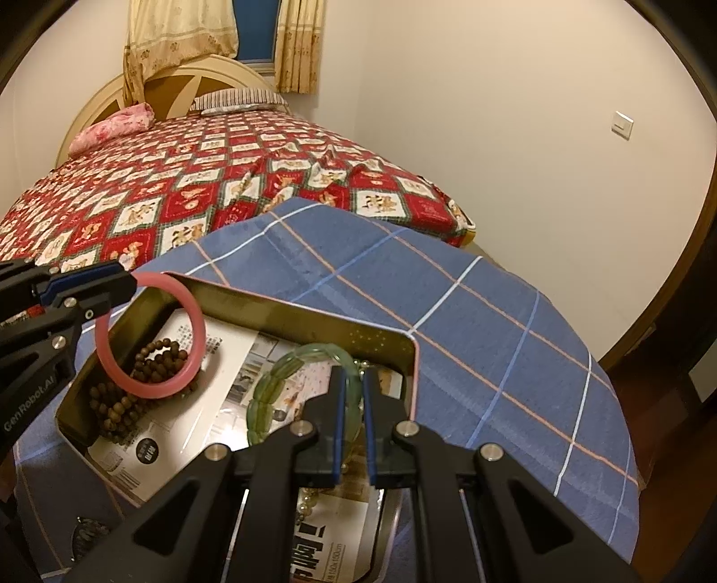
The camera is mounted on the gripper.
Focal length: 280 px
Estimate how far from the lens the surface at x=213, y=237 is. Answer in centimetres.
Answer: 27.8 centimetres
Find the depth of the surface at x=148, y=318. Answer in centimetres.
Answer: 17.3 centimetres
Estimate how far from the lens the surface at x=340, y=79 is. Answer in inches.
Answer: 67.5 inches
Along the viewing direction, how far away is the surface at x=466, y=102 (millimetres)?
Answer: 1094 millimetres
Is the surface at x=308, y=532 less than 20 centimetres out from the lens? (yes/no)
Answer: yes
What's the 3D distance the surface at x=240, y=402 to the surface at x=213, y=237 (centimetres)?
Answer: 19.8 centimetres
